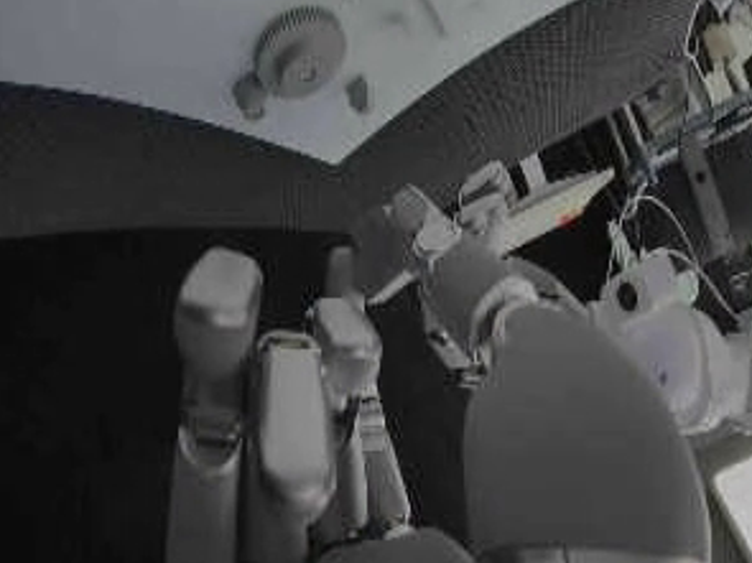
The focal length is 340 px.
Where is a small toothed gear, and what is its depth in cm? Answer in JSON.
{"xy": [302, 49], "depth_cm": 17.4}
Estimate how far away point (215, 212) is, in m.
0.323
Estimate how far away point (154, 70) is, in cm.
13.9
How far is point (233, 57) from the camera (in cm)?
16.7
